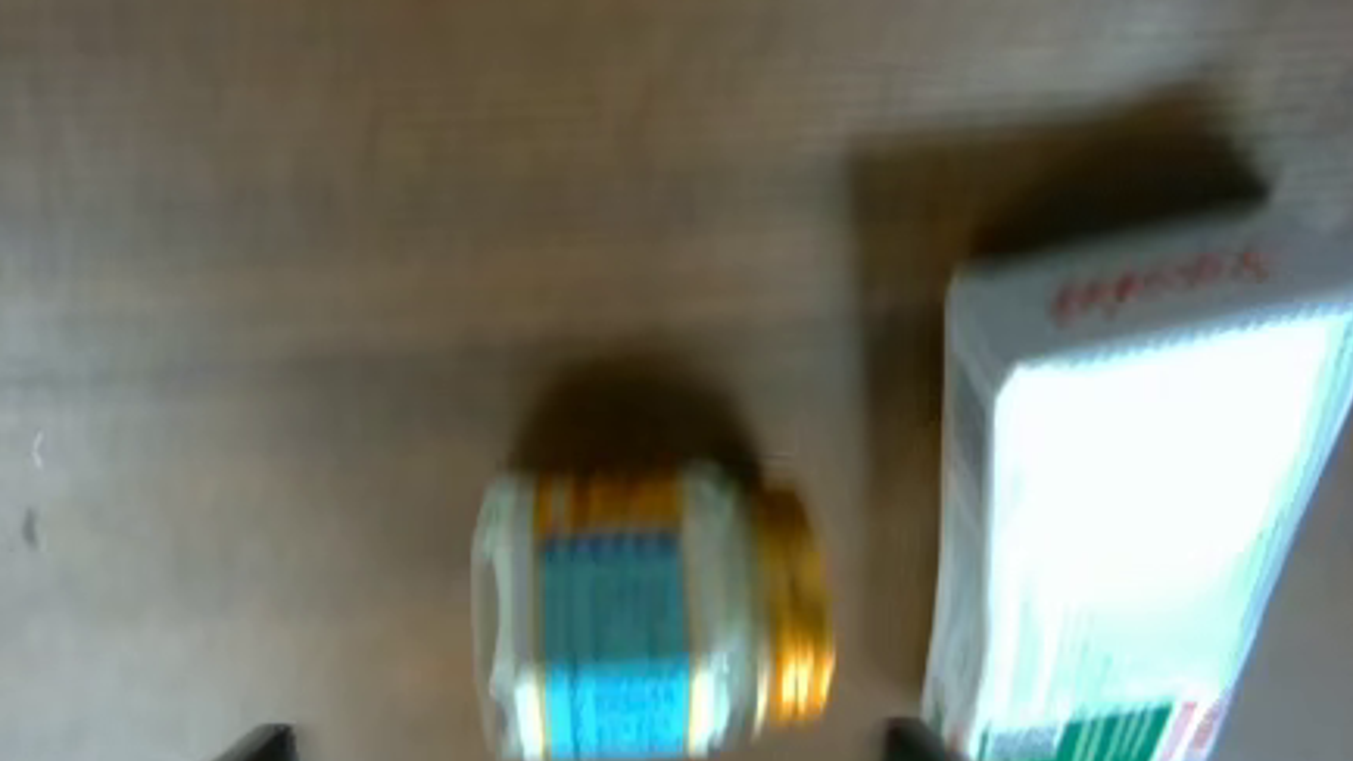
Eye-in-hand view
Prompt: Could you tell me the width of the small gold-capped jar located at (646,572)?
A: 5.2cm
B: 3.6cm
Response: A

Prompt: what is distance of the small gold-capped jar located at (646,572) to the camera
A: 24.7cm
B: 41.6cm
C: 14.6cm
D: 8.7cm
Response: C

